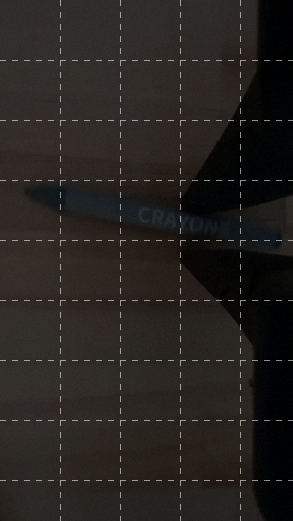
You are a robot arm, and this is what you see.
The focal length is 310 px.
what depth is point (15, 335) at I'd estimate 9.1 cm.
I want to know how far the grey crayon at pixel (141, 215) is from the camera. Somewhere near 9.3 cm.
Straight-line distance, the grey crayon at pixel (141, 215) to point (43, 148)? Approximately 3.6 cm.
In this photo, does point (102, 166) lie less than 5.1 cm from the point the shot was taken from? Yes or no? no
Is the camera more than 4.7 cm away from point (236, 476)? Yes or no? yes
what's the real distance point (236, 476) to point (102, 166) ~10.9 cm
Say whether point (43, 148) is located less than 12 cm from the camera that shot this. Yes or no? yes
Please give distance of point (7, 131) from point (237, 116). They're about 6.7 cm apart.
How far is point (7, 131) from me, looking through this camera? I'd estimate 9.0 cm.
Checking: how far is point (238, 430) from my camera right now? About 10.1 cm.
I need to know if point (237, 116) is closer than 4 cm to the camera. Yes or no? no
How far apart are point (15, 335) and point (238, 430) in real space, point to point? About 7.7 cm.
